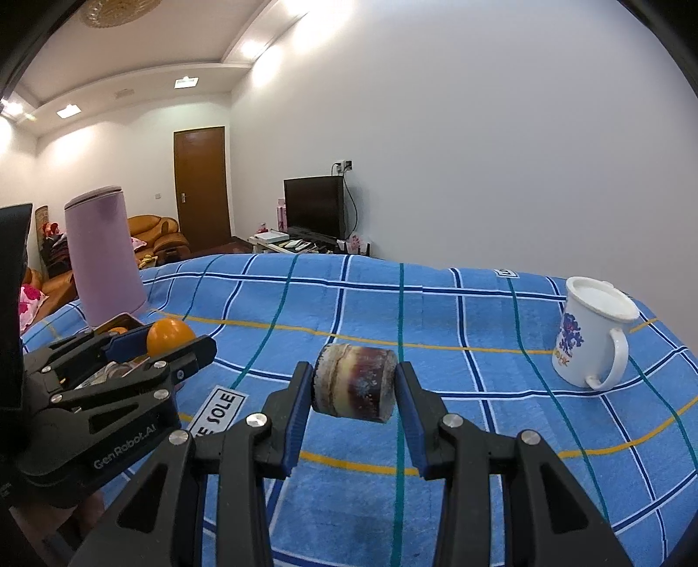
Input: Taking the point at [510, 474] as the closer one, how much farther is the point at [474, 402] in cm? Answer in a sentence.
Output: That's about 14.8 cm.
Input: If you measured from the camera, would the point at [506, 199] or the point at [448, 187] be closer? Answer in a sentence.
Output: The point at [506, 199] is nearer the lens.
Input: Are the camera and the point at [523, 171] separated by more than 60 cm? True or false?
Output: True
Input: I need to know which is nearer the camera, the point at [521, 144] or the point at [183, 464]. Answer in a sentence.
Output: It's the point at [183, 464].
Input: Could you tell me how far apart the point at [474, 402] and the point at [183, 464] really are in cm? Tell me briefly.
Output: 22.2 cm
